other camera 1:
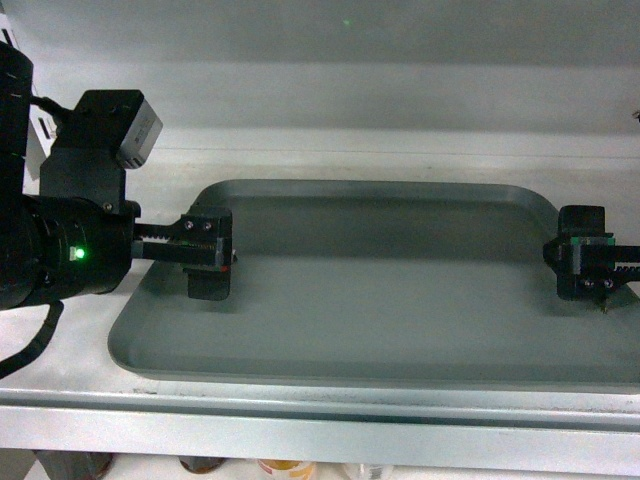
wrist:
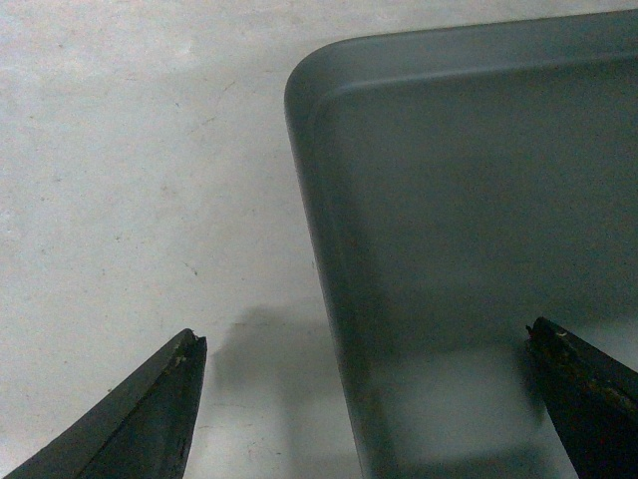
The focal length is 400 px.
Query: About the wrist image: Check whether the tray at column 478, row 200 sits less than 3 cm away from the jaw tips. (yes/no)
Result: no
